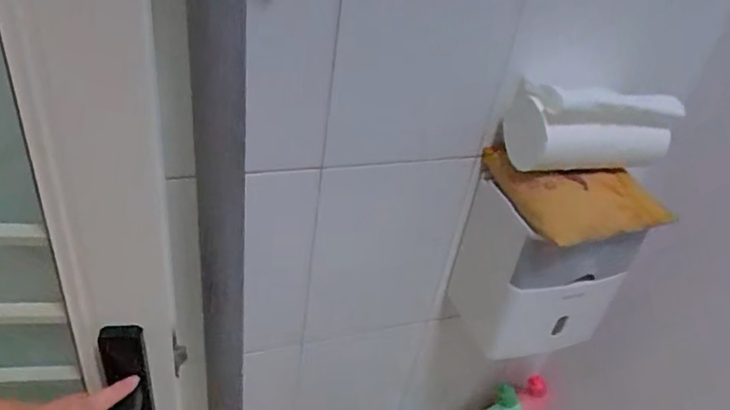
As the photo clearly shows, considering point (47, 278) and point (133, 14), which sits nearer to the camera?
point (133, 14)

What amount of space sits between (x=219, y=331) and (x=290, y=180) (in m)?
0.214

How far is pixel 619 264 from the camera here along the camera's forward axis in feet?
2.307

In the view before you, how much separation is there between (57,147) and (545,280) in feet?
1.763

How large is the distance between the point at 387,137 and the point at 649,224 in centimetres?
30.4

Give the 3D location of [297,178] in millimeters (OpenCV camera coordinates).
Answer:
(-77, -30, 650)

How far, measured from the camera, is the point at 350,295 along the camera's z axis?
2.658 feet

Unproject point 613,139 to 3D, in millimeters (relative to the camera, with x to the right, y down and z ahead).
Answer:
(283, -74, 641)

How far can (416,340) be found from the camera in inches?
35.30

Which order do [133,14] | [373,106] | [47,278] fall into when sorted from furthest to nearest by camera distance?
[373,106]
[47,278]
[133,14]

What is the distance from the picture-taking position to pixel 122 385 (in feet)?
1.503

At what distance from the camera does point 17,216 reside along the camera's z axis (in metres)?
0.398

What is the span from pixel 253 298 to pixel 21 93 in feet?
1.512

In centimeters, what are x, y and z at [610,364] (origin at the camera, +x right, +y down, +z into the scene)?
(43.3, 28.2, 99.8)

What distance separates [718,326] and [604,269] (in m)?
0.364

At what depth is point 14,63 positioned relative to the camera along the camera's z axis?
1.064 feet

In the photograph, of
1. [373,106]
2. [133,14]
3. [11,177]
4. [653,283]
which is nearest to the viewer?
[133,14]

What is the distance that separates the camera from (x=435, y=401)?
101.5 centimetres

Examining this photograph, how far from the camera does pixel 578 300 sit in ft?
2.364

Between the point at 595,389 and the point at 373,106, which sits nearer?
the point at 373,106

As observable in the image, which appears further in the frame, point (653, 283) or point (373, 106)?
point (653, 283)

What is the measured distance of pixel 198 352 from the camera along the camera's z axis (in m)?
0.723

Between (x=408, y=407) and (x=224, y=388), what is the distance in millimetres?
393
